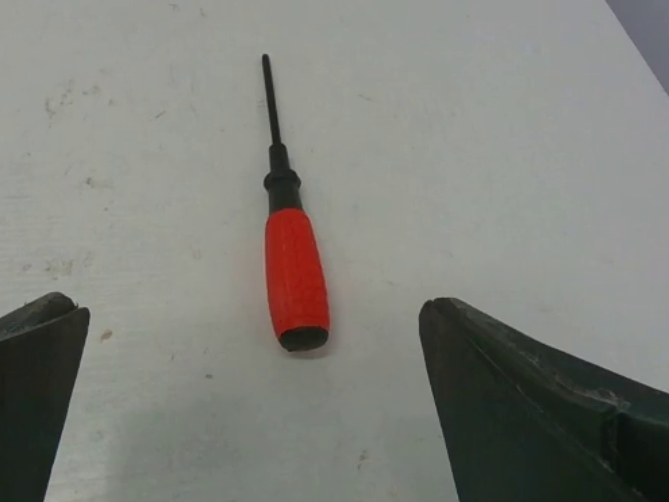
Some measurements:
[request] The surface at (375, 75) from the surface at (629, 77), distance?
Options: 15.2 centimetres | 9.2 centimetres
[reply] 15.2 centimetres
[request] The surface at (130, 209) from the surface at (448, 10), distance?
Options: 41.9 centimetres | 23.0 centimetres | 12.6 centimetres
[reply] 23.0 centimetres
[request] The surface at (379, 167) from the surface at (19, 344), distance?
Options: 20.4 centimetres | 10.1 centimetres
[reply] 20.4 centimetres
